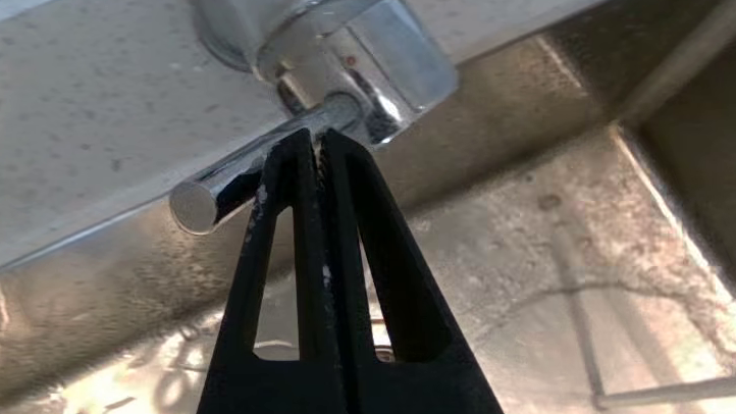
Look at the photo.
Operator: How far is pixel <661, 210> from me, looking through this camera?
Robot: About 50.3 cm
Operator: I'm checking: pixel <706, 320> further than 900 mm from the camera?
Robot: No
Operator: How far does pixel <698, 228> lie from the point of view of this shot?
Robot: About 49.8 cm
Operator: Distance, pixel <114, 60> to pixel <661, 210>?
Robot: About 39.3 cm
